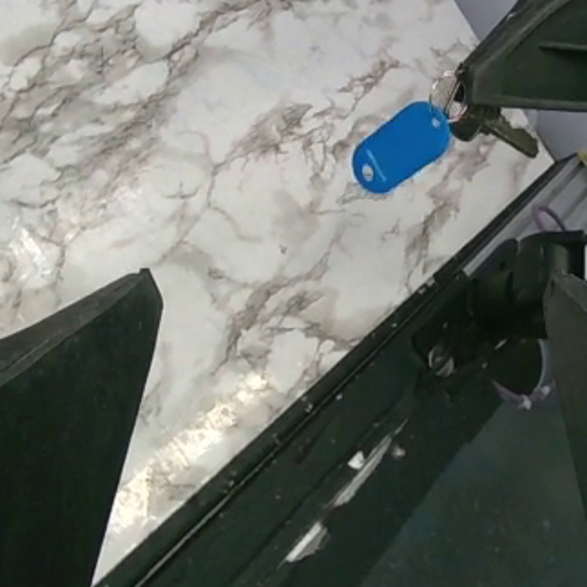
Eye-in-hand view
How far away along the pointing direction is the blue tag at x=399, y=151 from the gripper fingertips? That'd be 10.2 centimetres.
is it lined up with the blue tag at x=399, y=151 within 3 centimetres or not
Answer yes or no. no
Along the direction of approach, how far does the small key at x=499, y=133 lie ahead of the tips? 11.5 centimetres from the fingertips.
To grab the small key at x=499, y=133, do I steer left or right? My answer: right.
